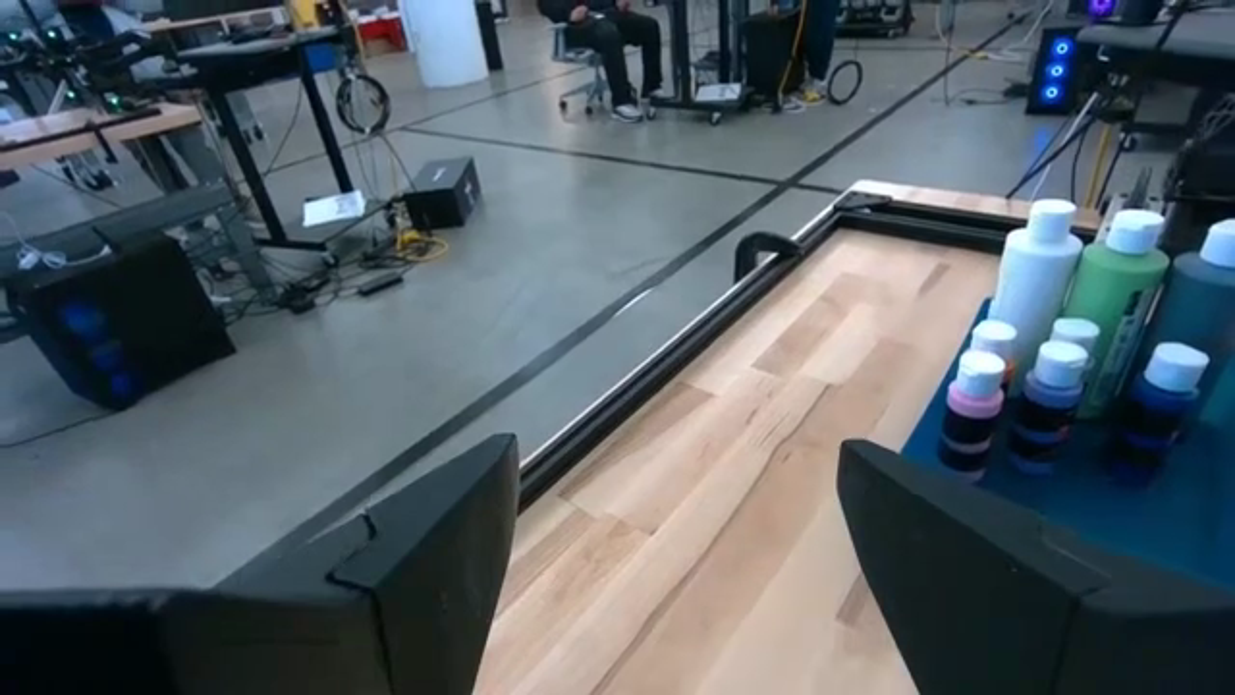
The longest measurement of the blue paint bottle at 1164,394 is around 0.104 m.
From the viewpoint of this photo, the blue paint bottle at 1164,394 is 0.421 m away.
